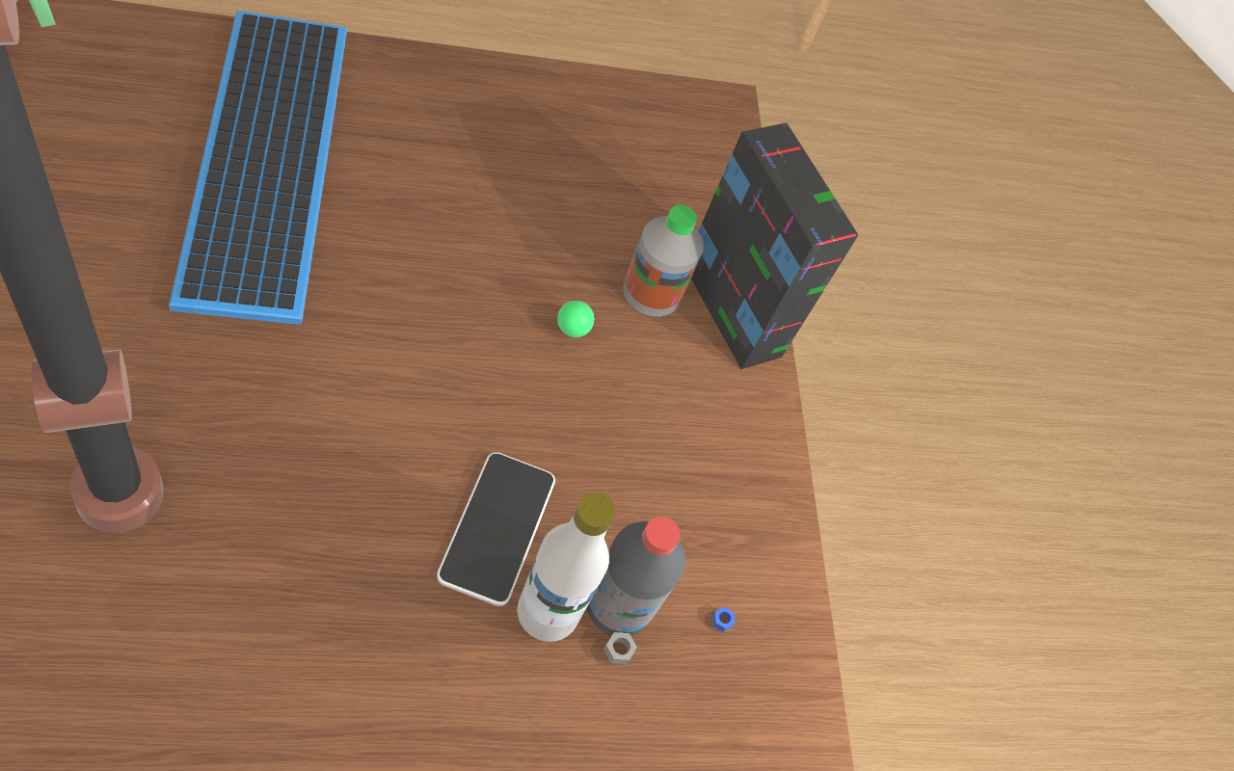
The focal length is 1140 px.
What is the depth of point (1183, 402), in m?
2.617
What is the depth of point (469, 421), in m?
1.172
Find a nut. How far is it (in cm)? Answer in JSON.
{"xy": [626, 642], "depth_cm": 107.9}
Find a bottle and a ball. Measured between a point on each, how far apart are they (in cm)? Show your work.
Bottle: at (567, 571), depth: about 94.4 cm
Ball: at (576, 318), depth: about 122.2 cm
Difference across the image: about 22.5 cm
Depth difference = 122.2 - 94.4 = 27.8 cm
Distance = sqrt(difference across the image^2 + depth difference^2) = sqrt(22.5^2 + 27.8^2) = 35.8 cm
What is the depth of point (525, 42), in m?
2.759
